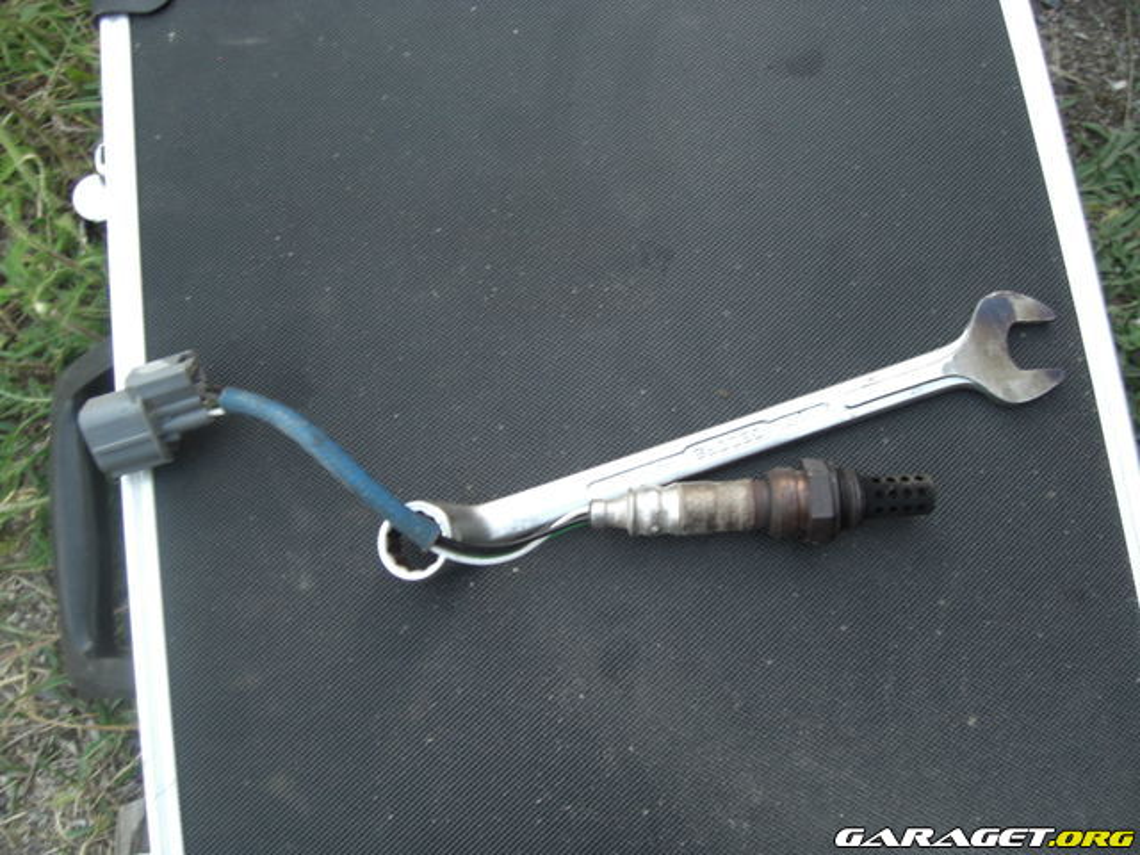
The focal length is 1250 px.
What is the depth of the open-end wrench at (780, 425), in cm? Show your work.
Edge pixels: (427, 504), (1009, 347)
Physical span across the view ≈ 18.4 cm
Apparent span = √((1009 − 427)² + (504 − 347)²) = 603 px
Depth = focal length × physical span ÷ apparent span = 1250 × 18.4 ÷ 603 = 38.1 cm
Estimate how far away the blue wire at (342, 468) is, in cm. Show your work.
Edge pixels: (225, 388), (439, 536)
Physical span across the view ≈ 7.8 cm
Apparent span = √((439 − 225)² + (536 − 388)²) = 260 px
Depth = focal length × physical span ÷ apparent span = 1250 × 7.8 ÷ 260 = 37.5 cm
